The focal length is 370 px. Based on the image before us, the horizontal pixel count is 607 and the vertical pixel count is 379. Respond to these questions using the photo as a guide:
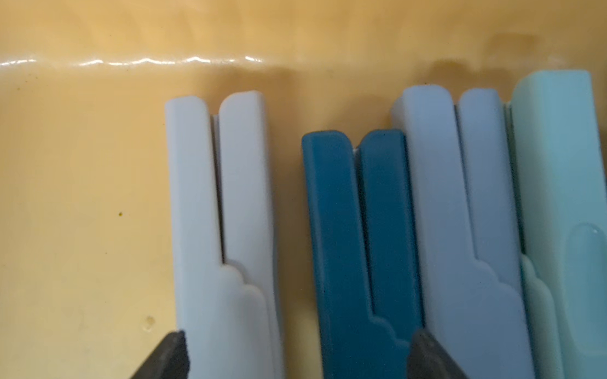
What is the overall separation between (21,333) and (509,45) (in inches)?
8.68

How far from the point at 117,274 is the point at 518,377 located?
143 mm

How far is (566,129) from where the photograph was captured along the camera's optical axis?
118 millimetres

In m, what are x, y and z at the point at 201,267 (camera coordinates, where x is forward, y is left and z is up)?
(0.123, 0.033, -0.023)

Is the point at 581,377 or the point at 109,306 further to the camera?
the point at 109,306

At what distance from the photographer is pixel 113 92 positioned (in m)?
0.15

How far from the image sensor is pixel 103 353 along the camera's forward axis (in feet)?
0.48

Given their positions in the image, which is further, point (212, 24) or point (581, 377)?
point (212, 24)

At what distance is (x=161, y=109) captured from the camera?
15.4 centimetres

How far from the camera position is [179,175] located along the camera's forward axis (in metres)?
0.13

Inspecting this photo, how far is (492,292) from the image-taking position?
120mm

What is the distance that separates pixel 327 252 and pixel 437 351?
0.143 ft

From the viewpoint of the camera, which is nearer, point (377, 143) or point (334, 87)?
point (377, 143)

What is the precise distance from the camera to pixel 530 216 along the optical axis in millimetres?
122

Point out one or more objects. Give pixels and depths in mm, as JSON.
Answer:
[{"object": "off-white pruning pliers", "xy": [225, 242], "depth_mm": 126}]

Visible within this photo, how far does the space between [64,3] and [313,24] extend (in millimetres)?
97

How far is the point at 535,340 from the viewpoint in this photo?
120mm

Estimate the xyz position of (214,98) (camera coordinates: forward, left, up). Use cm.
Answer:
(15.4, 3.8, 3.7)
